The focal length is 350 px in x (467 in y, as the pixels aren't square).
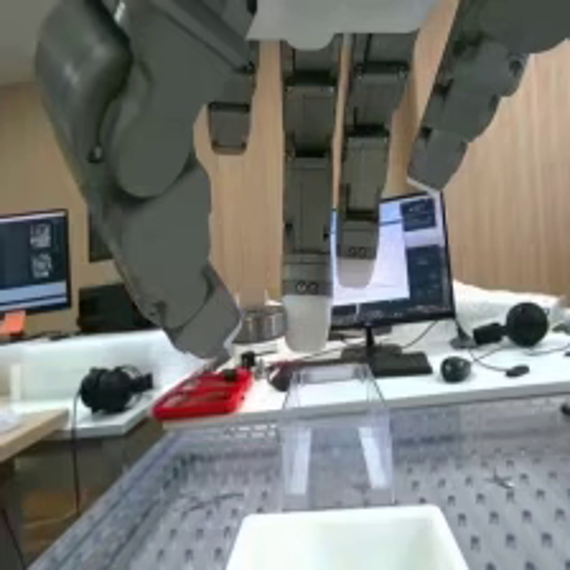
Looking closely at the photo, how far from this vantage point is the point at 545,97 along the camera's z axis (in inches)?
100.52

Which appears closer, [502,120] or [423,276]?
[423,276]

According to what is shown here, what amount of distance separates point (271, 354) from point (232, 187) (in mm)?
1809

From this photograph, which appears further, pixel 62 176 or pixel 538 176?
pixel 62 176

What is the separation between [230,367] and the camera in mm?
1235

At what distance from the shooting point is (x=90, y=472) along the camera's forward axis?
0.824m

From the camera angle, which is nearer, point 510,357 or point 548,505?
point 548,505

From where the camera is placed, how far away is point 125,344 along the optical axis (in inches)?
42.39

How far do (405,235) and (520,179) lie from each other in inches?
77.52

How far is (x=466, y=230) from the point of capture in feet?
8.356

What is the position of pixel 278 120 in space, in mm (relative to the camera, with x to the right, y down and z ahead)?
(-85, -1035, 2934)

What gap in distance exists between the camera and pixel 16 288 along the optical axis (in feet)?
4.533

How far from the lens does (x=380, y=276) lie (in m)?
1.137

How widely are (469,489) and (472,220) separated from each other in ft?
8.445

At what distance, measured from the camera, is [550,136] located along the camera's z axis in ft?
8.356

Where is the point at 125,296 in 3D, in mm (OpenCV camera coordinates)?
(-556, 32, 1187)

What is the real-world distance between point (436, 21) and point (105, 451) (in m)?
3.066
